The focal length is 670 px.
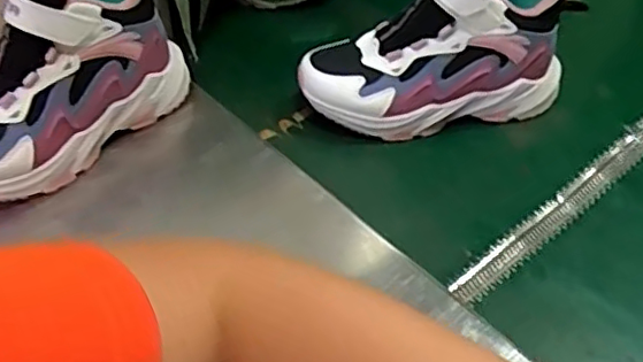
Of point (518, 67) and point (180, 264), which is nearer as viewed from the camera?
point (180, 264)

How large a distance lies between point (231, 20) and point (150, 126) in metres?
0.22

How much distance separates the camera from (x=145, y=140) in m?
0.57

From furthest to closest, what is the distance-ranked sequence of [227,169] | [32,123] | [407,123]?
[407,123] > [227,169] > [32,123]

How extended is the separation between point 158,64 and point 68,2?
96mm

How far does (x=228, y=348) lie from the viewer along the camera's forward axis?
273 millimetres

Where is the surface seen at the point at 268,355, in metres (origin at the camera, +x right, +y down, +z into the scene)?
(-0.022, 0.070, 0.270)

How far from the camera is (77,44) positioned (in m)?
0.49

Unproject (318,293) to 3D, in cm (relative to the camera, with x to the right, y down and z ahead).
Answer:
(-0.2, 4.5, 27.1)

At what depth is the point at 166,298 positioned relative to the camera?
27.2 cm

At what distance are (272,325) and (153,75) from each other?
1.127 feet

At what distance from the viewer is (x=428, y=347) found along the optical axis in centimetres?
25.1

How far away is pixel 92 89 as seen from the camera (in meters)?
0.51

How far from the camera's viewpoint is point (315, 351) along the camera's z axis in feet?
0.86

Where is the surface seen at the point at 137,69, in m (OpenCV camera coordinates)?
(-0.150, -0.090, 0.537)

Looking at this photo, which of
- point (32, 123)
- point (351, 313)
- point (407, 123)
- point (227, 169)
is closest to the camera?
point (351, 313)

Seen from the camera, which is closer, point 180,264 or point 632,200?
point 180,264

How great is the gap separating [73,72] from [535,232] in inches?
14.69

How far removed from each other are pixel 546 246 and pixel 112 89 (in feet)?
1.17

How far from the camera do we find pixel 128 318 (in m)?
0.23

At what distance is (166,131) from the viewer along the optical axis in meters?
0.58

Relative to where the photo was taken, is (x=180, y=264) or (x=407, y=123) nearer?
(x=180, y=264)

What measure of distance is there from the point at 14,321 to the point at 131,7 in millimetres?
364
